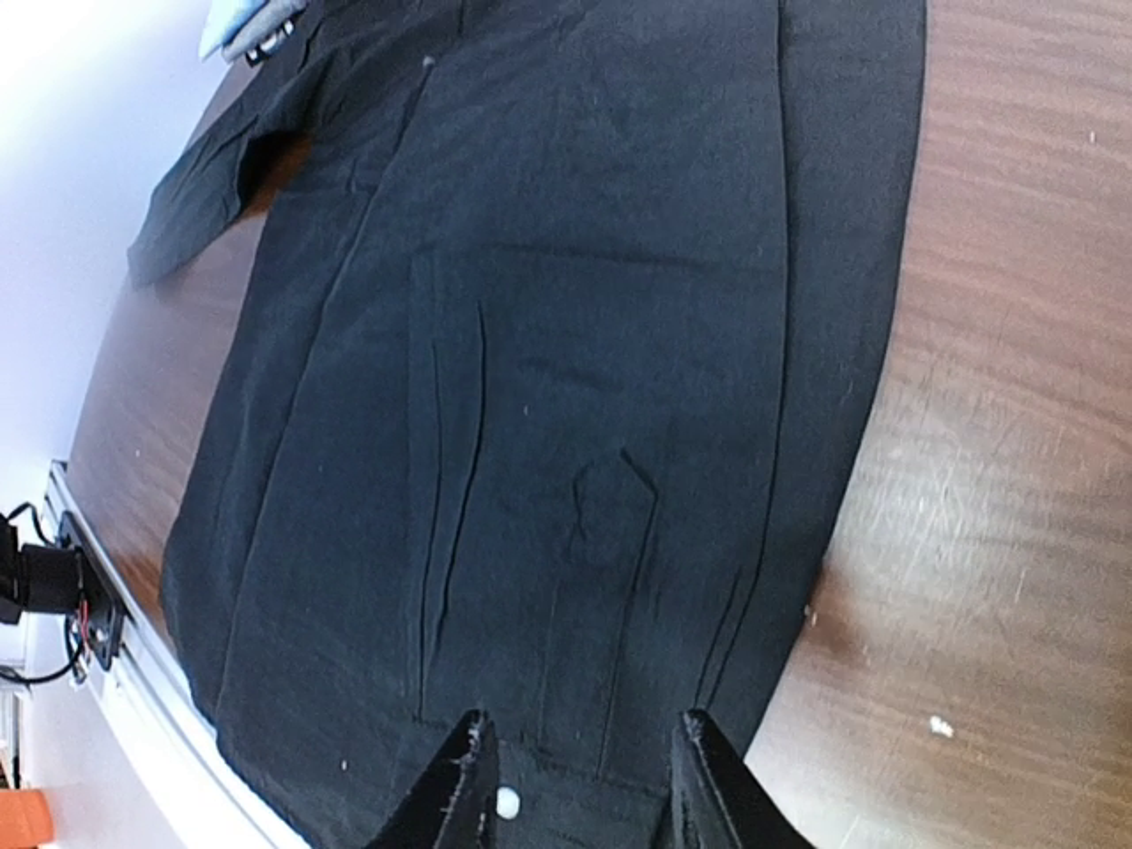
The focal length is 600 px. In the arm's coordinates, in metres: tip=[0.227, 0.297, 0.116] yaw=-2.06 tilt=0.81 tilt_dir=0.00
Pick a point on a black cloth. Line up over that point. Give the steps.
Black cloth: pixel (549, 381)
Where the gripper would land: (724, 666)
Gap right in the picture ≈ -0.060 m
Gap up in the picture ≈ 0.105 m
Picture right, in the arm's axes = (cos(yaw), sin(yaw)) = (cos(-2.06), sin(-2.06)) = (-0.470, -0.883)
Picture up, in the arm's axes = (-sin(yaw), cos(yaw)) = (0.883, -0.470)
Move = gap right · picture right + gap up · picture up = -0.060 · (-0.470, -0.883) + 0.105 · (0.883, -0.470) = (0.121, 0.004) m
New position = tip + move = (0.227, 0.297) + (0.121, 0.004) = (0.348, 0.301) m
Length of the move = √(0.121² + 0.004²) = 0.121 m
Lined up before moving (within 0.02 m)? 0.121 ≥ 0.02, so no
